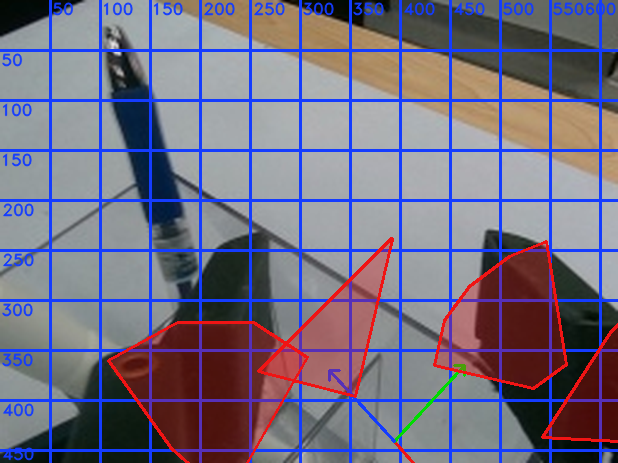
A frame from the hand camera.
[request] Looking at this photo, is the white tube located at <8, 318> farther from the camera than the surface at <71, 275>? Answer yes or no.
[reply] no
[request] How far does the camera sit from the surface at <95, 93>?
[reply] Depth: 15.3in.
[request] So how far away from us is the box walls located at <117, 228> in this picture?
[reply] The camera is 6.2in from the box walls located at <117, 228>.
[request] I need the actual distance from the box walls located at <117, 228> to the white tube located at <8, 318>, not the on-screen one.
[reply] About 2.6in.
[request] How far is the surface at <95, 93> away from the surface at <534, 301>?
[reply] My estimate is 14.9in.
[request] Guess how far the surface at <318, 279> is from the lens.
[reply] The depth is 5.3in.
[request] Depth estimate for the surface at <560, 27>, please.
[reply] Close to 58.4in.
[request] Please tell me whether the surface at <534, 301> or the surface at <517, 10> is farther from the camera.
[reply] It would be the surface at <517, 10>.
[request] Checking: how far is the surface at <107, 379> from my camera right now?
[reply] It's about 2.6in away.
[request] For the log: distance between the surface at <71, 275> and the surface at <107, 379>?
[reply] About 3.8in apart.
